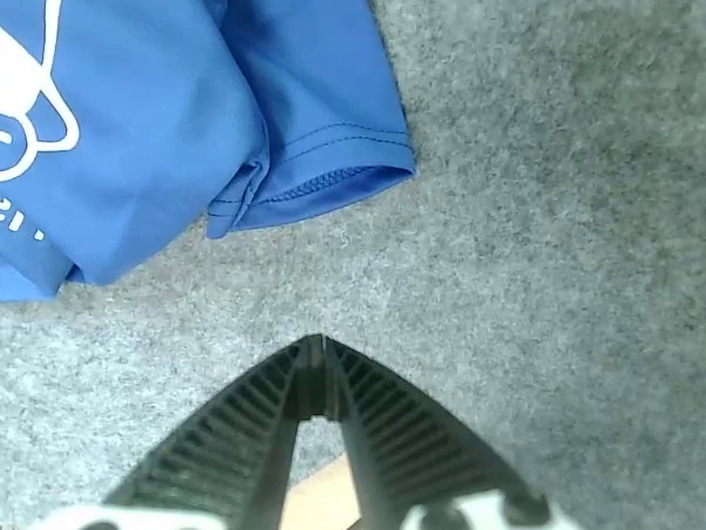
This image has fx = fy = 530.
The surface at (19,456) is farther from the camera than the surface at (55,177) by 74 millimetres.
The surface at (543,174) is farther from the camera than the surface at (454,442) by 124 millimetres.
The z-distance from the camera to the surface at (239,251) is 225 millimetres.
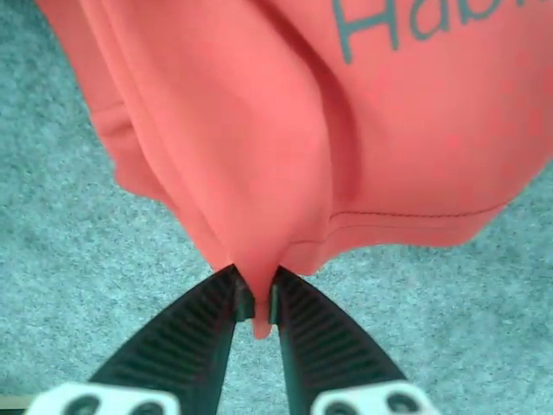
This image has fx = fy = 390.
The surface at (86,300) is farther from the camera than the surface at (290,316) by 82 millimetres.
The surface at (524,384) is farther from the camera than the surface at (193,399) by 129 millimetres.
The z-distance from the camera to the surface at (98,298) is 188 millimetres.
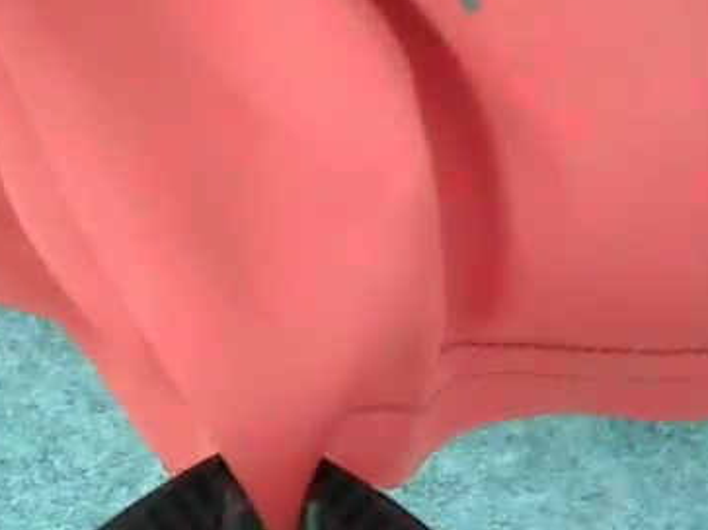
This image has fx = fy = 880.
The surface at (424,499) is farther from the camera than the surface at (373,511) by 60 millimetres.
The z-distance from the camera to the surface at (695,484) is 176 millimetres.
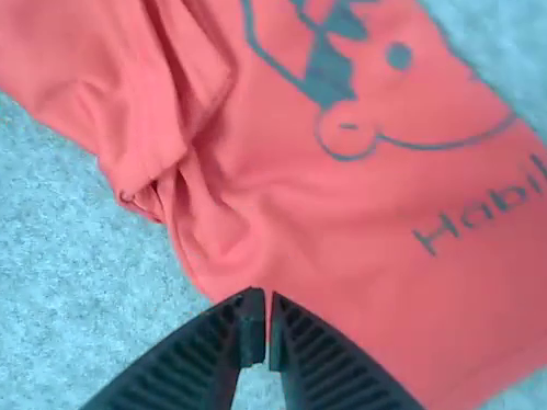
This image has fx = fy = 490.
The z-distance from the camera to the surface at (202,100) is 201 millimetres.
